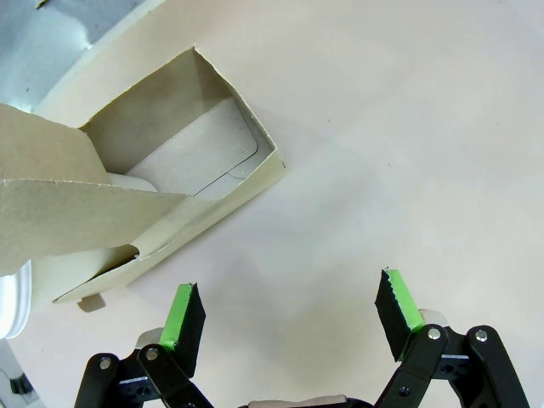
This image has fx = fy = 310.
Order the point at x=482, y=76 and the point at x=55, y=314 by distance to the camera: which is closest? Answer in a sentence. It's the point at x=482, y=76.
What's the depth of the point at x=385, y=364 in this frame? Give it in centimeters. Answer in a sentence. It's roughly 22.4 cm from the lens.
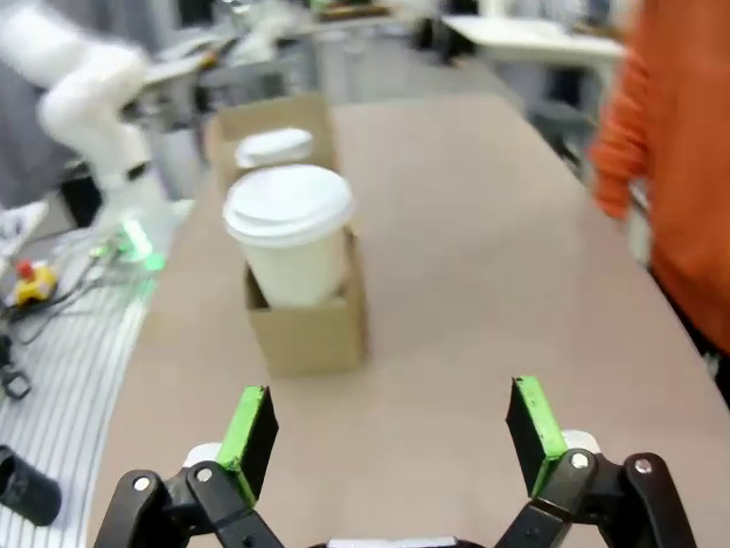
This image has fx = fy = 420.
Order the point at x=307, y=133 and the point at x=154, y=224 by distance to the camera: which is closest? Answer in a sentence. It's the point at x=307, y=133.
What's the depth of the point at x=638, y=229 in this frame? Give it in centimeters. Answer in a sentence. It's roughly 185.7 cm from the lens.
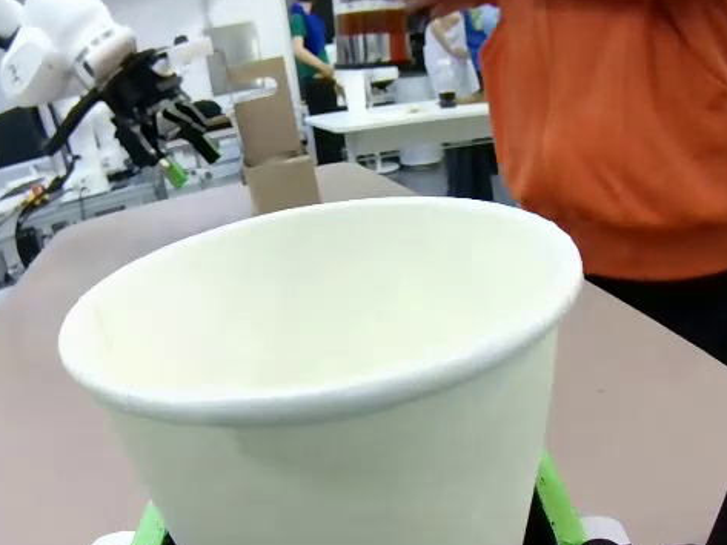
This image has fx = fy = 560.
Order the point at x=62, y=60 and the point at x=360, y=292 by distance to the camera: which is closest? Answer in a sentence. It's the point at x=360, y=292.
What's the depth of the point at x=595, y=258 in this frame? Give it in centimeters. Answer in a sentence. It's roughly 50.0 cm from the lens.
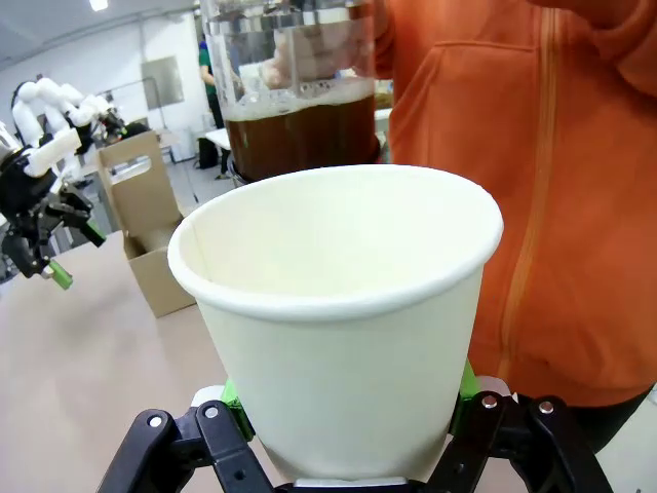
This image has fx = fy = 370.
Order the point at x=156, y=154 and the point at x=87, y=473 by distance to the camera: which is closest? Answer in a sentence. It's the point at x=87, y=473.
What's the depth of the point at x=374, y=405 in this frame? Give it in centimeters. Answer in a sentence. It's roughly 7.4 cm from the lens.
